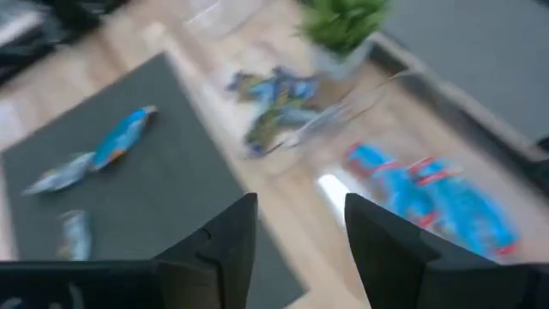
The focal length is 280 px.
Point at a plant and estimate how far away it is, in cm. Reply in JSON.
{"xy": [340, 21], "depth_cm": 32.4}
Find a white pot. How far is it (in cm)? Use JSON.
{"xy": [338, 68], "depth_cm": 38.8}
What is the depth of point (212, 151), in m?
0.43
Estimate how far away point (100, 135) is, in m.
0.48
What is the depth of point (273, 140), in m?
0.42
